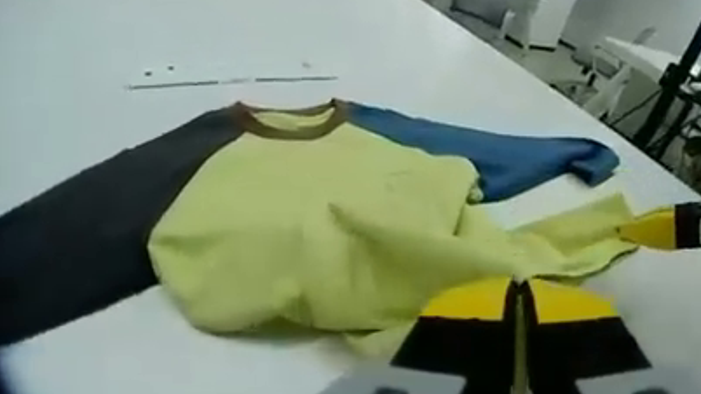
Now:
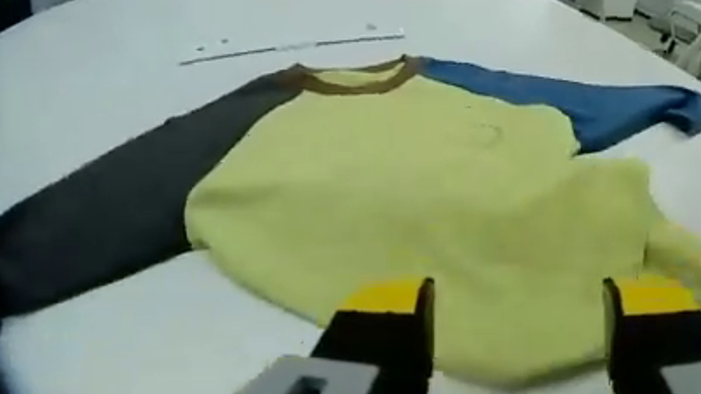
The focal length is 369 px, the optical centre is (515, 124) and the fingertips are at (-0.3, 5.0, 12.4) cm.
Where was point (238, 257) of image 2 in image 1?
[191, 294]
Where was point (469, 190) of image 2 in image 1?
[388, 237]
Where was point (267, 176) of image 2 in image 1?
[215, 217]
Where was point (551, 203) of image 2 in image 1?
[458, 249]
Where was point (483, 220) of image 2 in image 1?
[398, 263]
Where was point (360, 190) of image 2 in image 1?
[296, 235]
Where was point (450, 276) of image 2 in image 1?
[371, 314]
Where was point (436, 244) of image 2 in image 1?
[359, 284]
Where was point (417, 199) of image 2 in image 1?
[344, 245]
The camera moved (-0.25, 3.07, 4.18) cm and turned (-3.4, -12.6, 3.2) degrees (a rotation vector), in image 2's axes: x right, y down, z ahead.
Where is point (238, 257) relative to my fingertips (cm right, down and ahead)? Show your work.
Same point in image 1: (191, 294)
Lens distortion: too large to triangulate
Estimated depth ~ 14.6 cm
Right of the camera ~ -14.9 cm
Down from the camera ~ 7.1 cm
Offset = (right, down, depth) - fingertips = (-14.9, 7.1, 14.6) - (-0.3, 5.0, 12.4) = (-14.6, 2.1, 2.2) cm
Would closing now pinch that exact spot? no
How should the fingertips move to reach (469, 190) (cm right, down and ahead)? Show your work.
Same point in image 1: (388, 237)
Lens distortion: too large to triangulate
Estimated depth ~ 24.0 cm
Right of the camera = (x - centre x) * depth / focal length = (469 - 515) * 24.0 / 369 = -3.0 cm
Down from the camera = (y - centre y) * depth / focal length = (190 - 124) * 24.0 / 369 = 4.3 cm
Offset = (right, down, depth) - fingertips = (-3.0, 4.3, 24.0) - (-0.3, 5.0, 12.4) = (-2.7, -0.7, 11.6) cm
Would closing now pinch that exact spot? no
